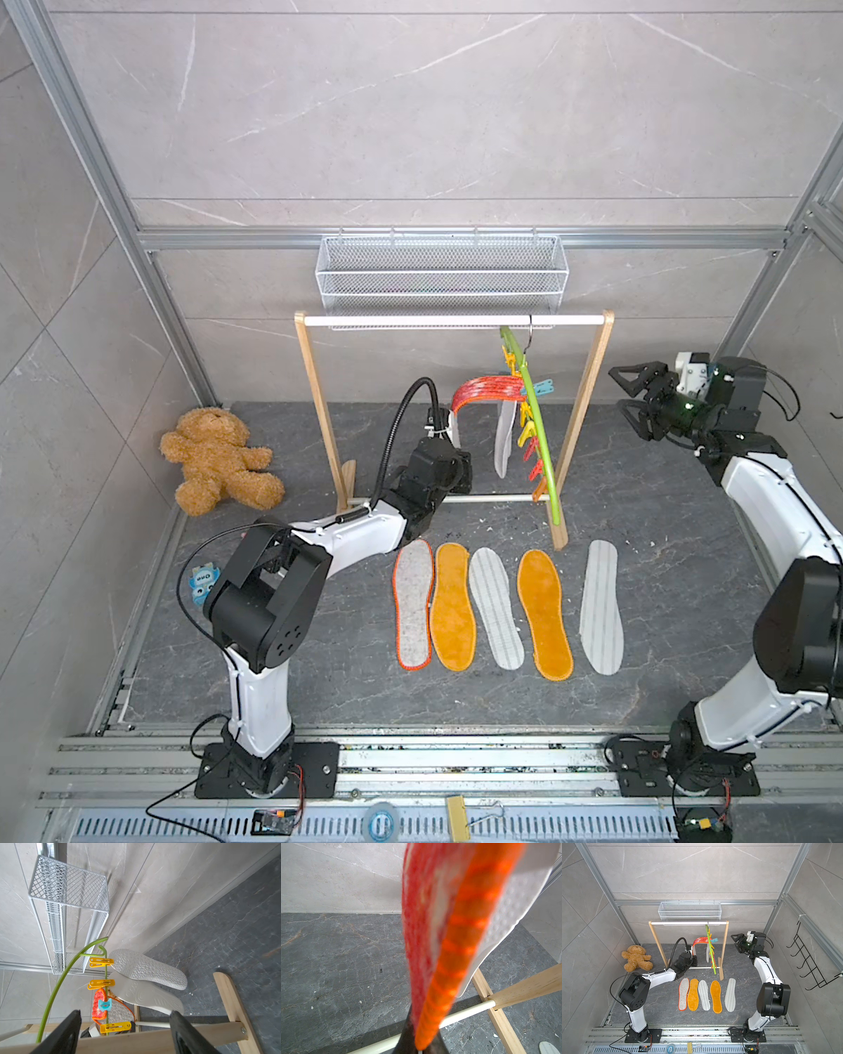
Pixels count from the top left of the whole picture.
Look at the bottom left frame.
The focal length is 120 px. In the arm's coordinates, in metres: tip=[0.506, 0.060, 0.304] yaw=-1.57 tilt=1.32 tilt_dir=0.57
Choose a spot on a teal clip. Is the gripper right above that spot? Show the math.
Teal clip: pixel (104, 1005)
Going straight down, the gripper lands at: (278, 1017)
Offset right in the picture ≈ -0.161 m
Offset up in the picture ≈ 0.018 m
Picture right, in the arm's axes = (cos(yaw), sin(yaw)) = (cos(-1.57), sin(-1.57)) = (0.001, -1.000)
Picture up, in the arm's axes = (-sin(yaw), cos(yaw)) = (1.000, 0.001)
Move = offset right × picture right + offset up × picture up = -0.161 × (0.001, -1.000) + 0.018 × (1.000, 0.001) = (0.018, 0.161) m
New position = tip + move = (0.506, 0.060) + (0.018, 0.161) = (0.524, 0.221) m
Distance to move = √(0.018² + 0.161²) = 0.162 m
Lined up (within 0.02 m)? 0.162 ≥ 0.02, so no
